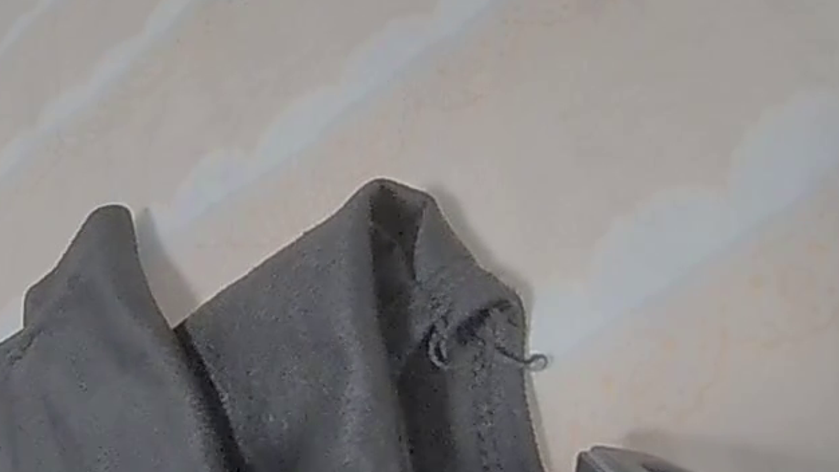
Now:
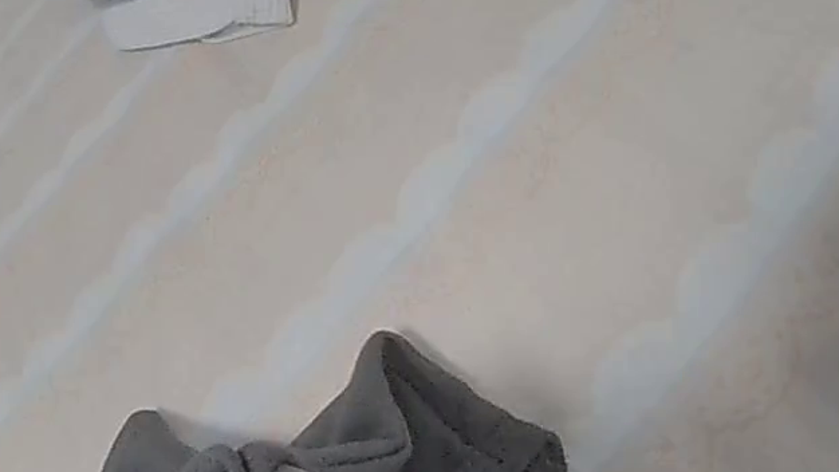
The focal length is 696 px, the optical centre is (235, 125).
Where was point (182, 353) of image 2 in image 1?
[182, 122]
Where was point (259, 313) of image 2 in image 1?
[265, 91]
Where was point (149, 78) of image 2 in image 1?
out of view
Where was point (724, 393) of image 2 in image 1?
[756, 298]
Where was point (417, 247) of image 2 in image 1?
[447, 46]
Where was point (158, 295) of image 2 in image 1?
[176, 61]
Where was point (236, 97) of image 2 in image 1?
out of view
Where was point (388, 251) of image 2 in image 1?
[414, 45]
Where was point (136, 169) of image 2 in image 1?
out of view
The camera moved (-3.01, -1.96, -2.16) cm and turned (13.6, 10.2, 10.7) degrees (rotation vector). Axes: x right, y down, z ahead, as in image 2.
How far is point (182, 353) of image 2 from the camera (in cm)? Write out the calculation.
Same point in image 1: (182, 122)
Lens distortion: small
With the camera's turn undone = (182, 122) rotated by (-13.6, -10.2, -10.7) degrees = (67, 315)
Parallax in x = 67 - 182 = -115 px
Pixels from centre = 67 - 235 = -168 px
Depth = (focal length × move right - pixels from centre × move ahead) / parallax = (696 × (-3.01) - (-168) × (-2.16)) / (-115) = (-2094.96 - 362.88) / (-115) = -2457.84 / (-115) = 21.4 cm
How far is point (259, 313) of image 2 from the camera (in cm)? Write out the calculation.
Same point in image 1: (265, 91)
Lens distortion: small
With the camera's turn undone = (265, 91) rotated by (-13.6, -10.2, -10.7) degrees = (149, 264)
Parallax in x = 149 - 259 = -110 px
Pixels from centre = 149 - 235 = -86 px
Depth = (focal length × move right - pixels from centre × move ahead) / parallax = (696 × (-3.01) - (-86) × (-2.16)) / (-110) = (-2094.96 - 185.76) / (-110) = -2280.72 / (-110) = 20.7 cm
